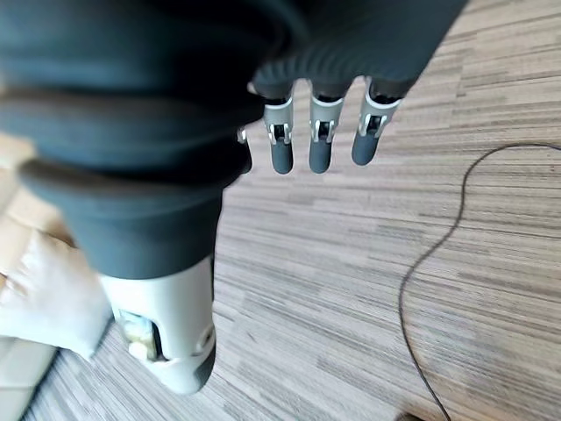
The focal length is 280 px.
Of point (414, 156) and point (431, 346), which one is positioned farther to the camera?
point (414, 156)

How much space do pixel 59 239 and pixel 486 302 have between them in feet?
4.72

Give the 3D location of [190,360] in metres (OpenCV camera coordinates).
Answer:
(-0.026, 0.046, 0.093)

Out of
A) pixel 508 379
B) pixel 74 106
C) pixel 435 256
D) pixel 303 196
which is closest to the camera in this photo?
pixel 74 106

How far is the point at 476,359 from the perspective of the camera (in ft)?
1.73

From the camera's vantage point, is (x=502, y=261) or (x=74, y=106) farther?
(x=502, y=261)

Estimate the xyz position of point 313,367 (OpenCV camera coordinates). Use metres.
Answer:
(0.113, 0.353, 0.672)

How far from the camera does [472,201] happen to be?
0.64 metres

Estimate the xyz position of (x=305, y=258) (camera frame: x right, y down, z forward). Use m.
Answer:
(0.113, 0.104, 0.805)

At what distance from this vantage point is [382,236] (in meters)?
0.71

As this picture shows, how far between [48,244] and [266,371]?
994mm

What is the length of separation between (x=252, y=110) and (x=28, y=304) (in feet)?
4.34

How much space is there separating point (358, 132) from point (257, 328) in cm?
73.2

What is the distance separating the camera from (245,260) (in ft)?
3.01

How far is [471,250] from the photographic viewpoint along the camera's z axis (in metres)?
0.61

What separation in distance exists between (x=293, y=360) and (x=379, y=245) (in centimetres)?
36.8

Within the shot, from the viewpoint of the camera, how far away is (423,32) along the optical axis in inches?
2.61

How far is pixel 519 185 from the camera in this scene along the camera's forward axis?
1.979 feet

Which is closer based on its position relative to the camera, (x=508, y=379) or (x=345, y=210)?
(x=508, y=379)

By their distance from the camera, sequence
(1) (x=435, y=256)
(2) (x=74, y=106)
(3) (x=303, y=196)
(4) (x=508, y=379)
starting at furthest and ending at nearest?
(3) (x=303, y=196) → (1) (x=435, y=256) → (4) (x=508, y=379) → (2) (x=74, y=106)

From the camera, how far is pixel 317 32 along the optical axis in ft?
0.19

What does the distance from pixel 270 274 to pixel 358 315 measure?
0.930 ft

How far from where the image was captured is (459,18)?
87.7 centimetres
